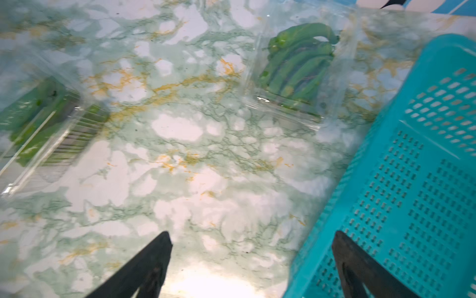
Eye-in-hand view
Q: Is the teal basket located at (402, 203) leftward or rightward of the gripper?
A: right
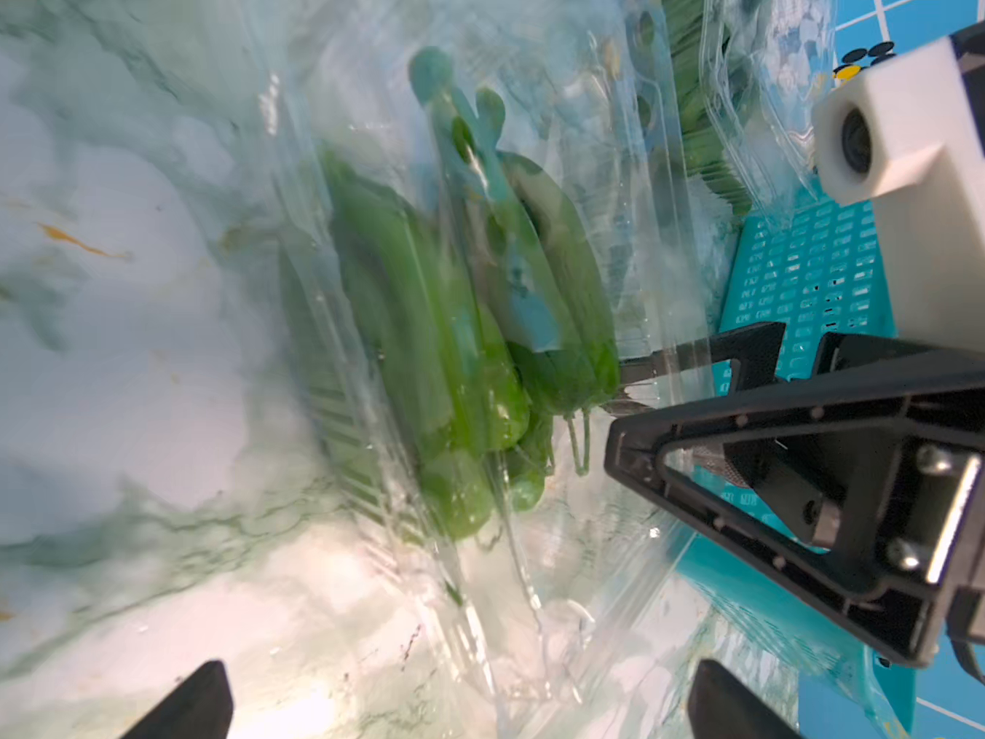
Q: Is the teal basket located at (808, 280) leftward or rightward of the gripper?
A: right
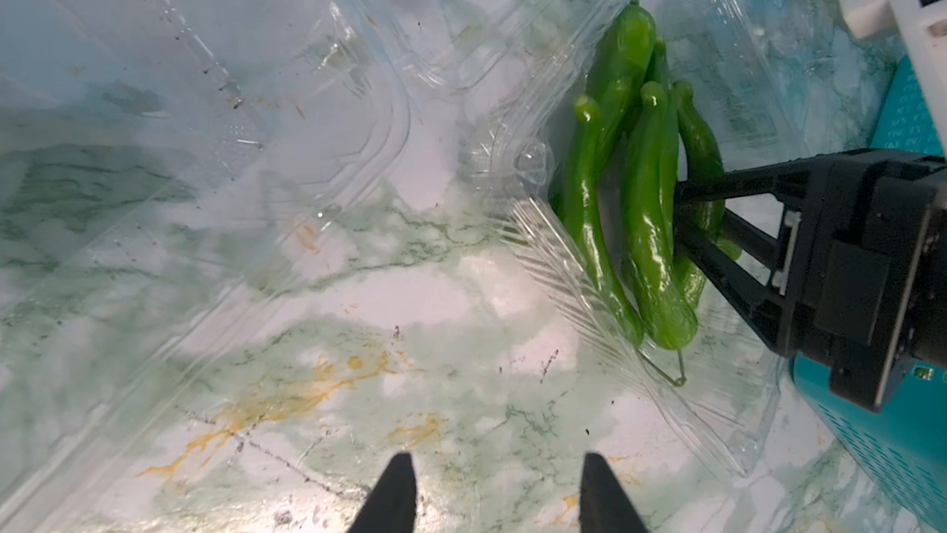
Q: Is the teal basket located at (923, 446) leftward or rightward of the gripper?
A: right
